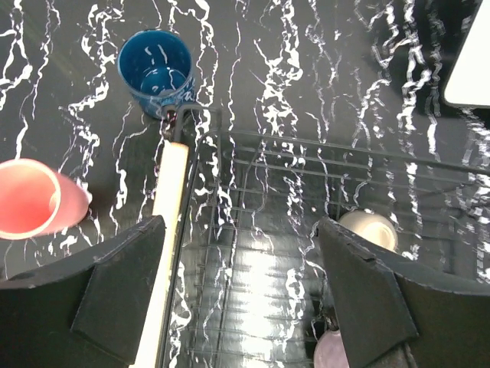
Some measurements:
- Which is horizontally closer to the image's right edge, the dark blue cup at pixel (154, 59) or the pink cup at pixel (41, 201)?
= the dark blue cup
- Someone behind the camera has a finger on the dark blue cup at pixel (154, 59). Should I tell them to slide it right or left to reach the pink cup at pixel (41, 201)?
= left
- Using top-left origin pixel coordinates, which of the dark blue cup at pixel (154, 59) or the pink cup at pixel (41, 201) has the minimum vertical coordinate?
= the dark blue cup
